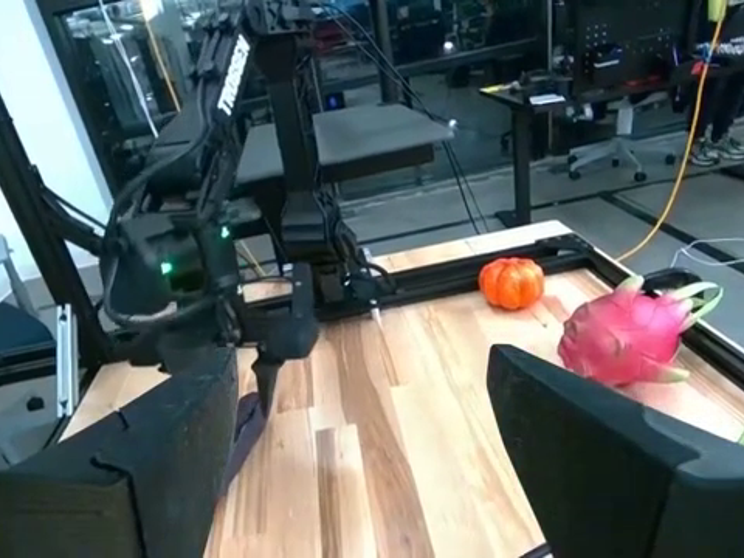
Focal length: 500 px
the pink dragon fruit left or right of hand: right
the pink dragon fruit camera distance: 45.9 centimeters
